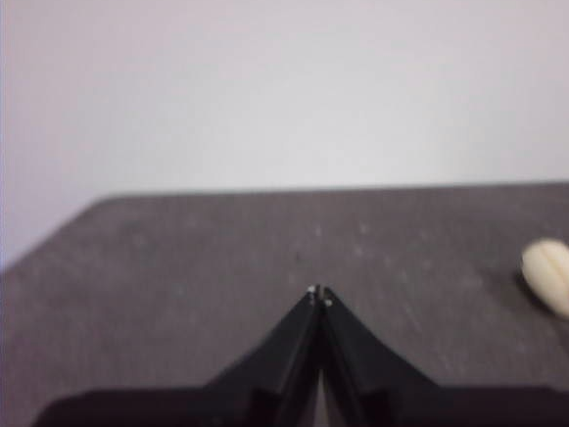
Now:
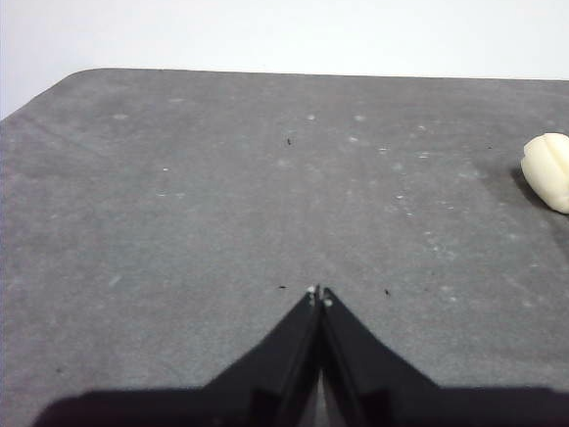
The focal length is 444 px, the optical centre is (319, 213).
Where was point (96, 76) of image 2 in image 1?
[119, 203]
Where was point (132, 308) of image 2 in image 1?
out of view
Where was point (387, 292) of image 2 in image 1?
hidden
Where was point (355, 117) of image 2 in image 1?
[360, 229]
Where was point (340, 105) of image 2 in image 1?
[345, 218]
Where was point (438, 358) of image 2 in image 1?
out of view
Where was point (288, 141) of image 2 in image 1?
[297, 257]
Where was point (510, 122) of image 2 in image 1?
[508, 228]
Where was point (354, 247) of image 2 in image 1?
hidden
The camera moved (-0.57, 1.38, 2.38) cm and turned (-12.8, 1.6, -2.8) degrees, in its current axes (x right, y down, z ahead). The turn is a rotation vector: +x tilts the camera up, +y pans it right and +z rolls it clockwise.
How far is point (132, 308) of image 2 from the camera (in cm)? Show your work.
In image 1: out of view, so can't triangulate
Depth ≈ 28.3 cm
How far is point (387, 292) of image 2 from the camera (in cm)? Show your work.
In image 1: hidden, so can't triangulate
Depth ≈ 30.3 cm
